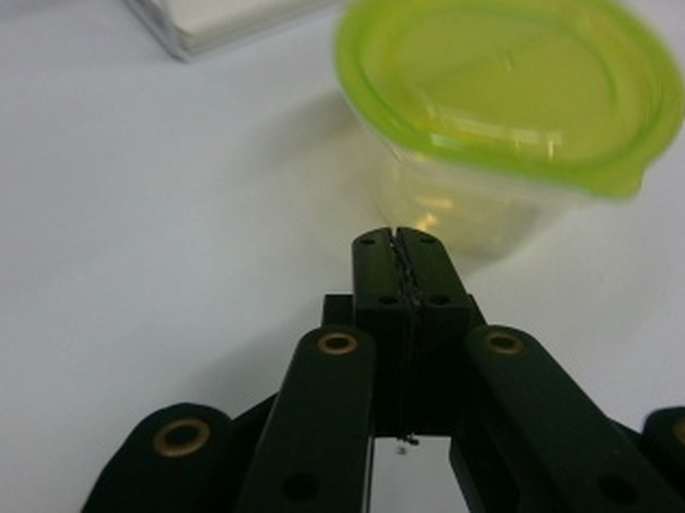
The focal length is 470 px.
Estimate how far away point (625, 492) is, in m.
0.048
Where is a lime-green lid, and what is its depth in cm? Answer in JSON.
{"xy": [510, 83], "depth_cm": 13.9}
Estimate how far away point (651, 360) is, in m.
0.158
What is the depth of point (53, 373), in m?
0.147
